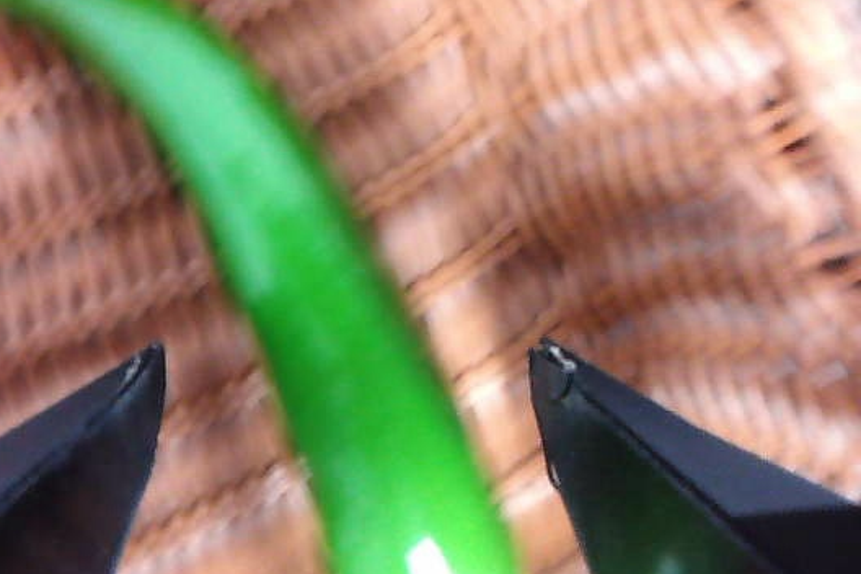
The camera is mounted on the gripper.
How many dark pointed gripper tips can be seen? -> There are two dark pointed gripper tips in view.
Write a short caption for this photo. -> A shiny, curved green object sits between the gripper's jaws above a woven surface.
teleop check: sideways distance from claw to the point @ (291, 264)? Report lengths in centimeters. Just the number. Count right as positive. -> -1.0
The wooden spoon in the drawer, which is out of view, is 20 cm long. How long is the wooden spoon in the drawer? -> 20 cm
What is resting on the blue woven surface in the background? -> The woven surface is brown, not blue.
